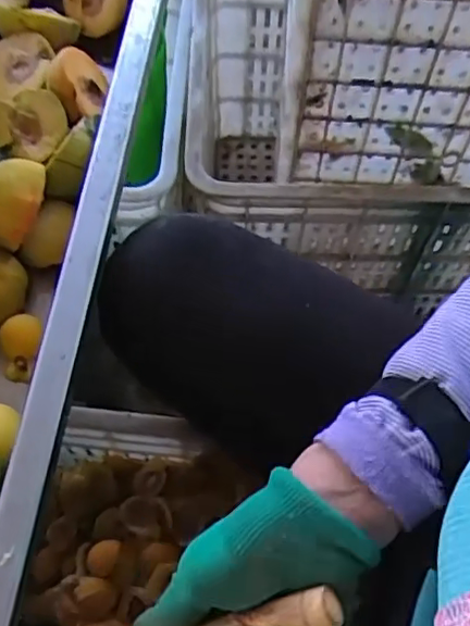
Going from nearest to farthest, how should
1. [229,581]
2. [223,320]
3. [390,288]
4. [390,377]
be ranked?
[229,581] → [390,377] → [223,320] → [390,288]

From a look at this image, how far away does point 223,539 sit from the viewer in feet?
1.002

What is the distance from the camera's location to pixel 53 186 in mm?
441

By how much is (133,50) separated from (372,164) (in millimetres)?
282

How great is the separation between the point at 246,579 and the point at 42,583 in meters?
0.291

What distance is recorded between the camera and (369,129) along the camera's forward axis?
625mm

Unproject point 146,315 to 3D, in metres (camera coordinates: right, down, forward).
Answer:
(-0.060, 0.003, 0.444)

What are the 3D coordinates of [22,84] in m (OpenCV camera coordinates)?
(-0.150, -0.160, 0.482)

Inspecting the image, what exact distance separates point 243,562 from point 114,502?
0.902ft

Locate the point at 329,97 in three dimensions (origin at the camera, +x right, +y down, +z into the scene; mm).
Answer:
(82, -186, 594)

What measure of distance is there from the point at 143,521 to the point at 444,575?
0.964 ft

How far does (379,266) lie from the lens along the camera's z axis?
74.8cm

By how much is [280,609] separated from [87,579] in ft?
0.817

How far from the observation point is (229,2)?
2.475ft

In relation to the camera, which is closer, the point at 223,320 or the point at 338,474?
the point at 338,474

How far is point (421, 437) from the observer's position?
305 mm

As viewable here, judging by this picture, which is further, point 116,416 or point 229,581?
point 116,416

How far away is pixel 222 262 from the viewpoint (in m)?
0.428

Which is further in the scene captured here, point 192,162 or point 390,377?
point 192,162

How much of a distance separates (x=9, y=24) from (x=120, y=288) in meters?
0.224

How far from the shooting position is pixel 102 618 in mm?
464

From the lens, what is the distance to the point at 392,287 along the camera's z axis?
78.2cm

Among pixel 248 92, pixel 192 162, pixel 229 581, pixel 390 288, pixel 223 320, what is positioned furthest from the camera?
pixel 248 92
